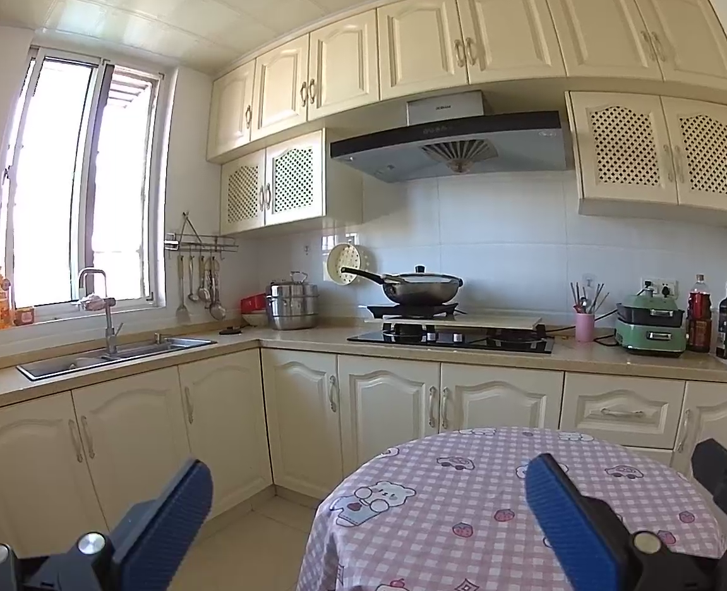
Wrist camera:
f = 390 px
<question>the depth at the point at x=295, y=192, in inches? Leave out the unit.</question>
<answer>74.6</answer>
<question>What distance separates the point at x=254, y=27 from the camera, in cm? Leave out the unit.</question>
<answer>165.1</answer>
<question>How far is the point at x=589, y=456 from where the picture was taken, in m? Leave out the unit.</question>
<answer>0.577</answer>
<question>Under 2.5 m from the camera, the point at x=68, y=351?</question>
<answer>Yes</answer>
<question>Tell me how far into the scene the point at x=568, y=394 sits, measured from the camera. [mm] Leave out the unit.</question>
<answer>1046</answer>
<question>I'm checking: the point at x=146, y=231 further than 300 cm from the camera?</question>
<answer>No</answer>
